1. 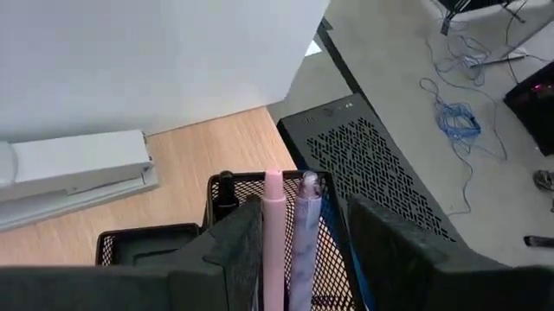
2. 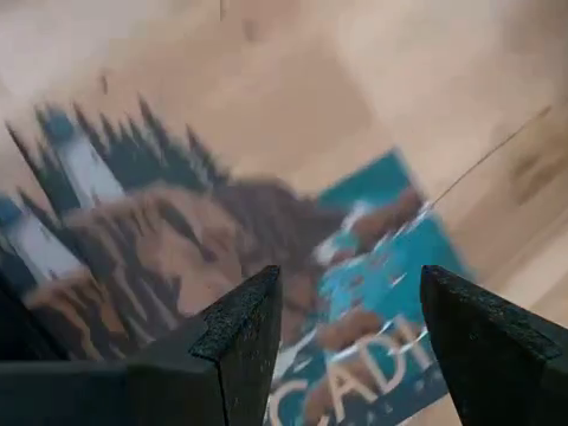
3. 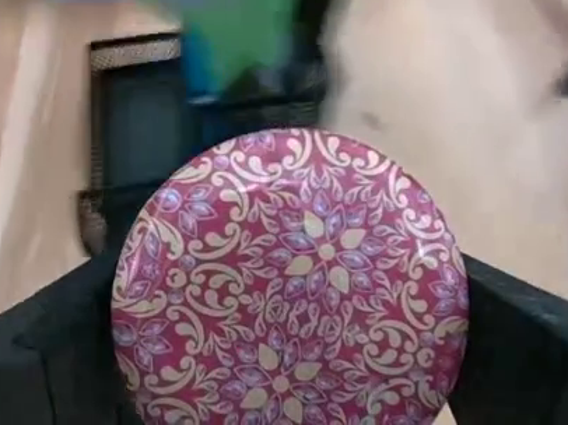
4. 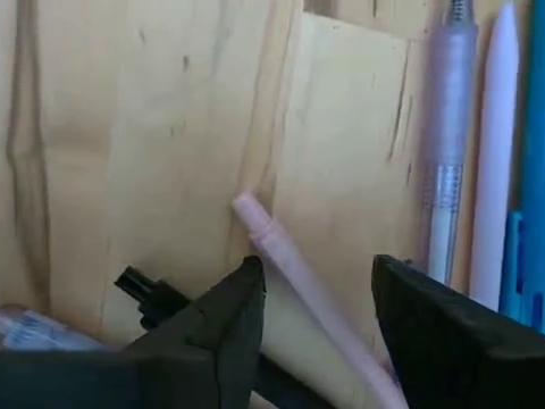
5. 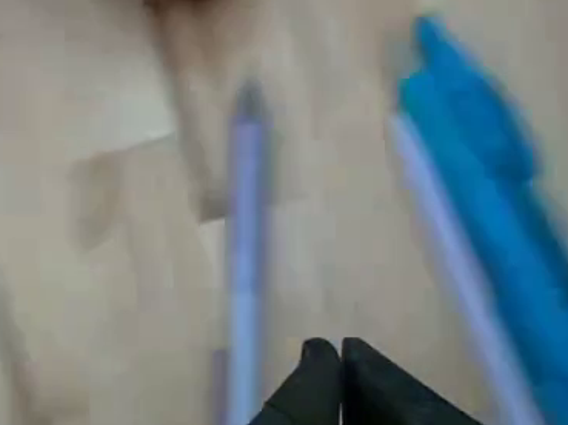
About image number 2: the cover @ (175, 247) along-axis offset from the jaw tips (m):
0.08
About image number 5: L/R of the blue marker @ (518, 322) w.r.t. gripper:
right
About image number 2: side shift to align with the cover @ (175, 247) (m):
0.09 to the left
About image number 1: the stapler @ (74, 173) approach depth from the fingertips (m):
0.04
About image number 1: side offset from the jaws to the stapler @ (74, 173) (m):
0.12 to the left
